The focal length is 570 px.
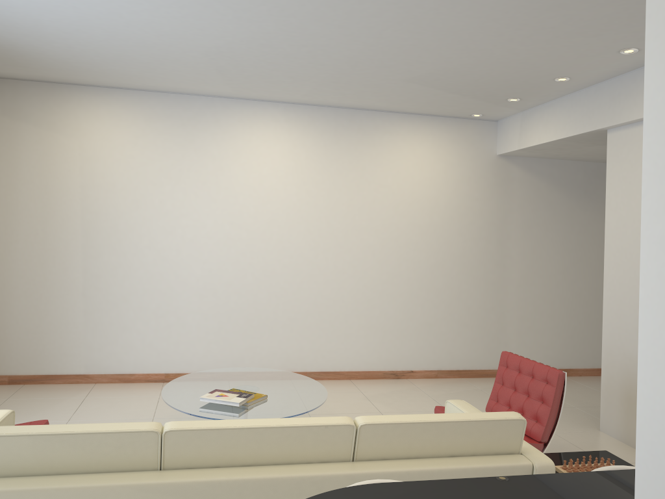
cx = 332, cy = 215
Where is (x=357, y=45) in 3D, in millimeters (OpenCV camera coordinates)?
(198, -1347, 4547)

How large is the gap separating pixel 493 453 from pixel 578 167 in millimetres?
5709

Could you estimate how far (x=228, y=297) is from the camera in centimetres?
646

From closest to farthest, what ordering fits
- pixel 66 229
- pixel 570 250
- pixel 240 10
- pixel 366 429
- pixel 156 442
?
1. pixel 156 442
2. pixel 366 429
3. pixel 240 10
4. pixel 66 229
5. pixel 570 250

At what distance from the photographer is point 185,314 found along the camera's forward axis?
6.36m

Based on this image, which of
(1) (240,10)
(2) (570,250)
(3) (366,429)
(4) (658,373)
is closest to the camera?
(4) (658,373)

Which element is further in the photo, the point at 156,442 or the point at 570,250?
the point at 570,250

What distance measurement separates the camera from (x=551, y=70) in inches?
197

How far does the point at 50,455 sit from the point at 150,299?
166 inches

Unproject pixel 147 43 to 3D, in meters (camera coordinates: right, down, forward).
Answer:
(-1.52, -1.41, 4.72)

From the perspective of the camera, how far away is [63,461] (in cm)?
218

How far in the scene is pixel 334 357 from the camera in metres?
6.70

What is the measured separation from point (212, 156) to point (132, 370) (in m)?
2.49

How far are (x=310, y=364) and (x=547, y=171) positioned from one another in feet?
12.5

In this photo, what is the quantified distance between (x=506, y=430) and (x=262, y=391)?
8.30ft

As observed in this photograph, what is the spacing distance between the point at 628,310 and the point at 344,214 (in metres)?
3.13

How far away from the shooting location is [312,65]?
514 centimetres

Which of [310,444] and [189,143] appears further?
[189,143]

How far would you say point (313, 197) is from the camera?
6.69 metres

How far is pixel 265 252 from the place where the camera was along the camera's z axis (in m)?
6.56

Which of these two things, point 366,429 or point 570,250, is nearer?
point 366,429

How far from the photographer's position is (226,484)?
222 centimetres

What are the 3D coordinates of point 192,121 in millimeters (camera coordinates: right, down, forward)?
(-1563, -1053, 6420)
